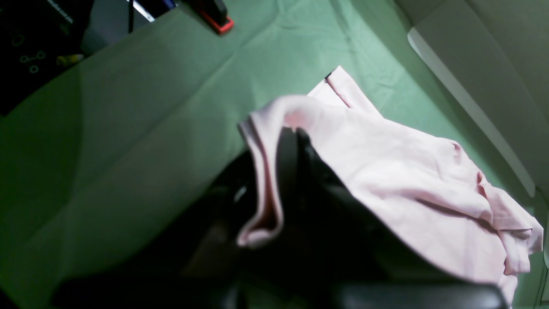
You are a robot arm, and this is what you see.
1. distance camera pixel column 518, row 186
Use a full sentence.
The depth of pixel column 518, row 186 is 53.0 centimetres.
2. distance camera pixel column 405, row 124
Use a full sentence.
The depth of pixel column 405, row 124 is 42.4 centimetres.
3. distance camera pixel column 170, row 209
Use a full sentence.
The depth of pixel column 170, row 209 is 24.3 centimetres.
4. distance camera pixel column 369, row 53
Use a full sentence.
The depth of pixel column 369, row 53 is 43.5 centimetres.
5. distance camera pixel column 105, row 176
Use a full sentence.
The depth of pixel column 105, row 176 is 22.8 centimetres.
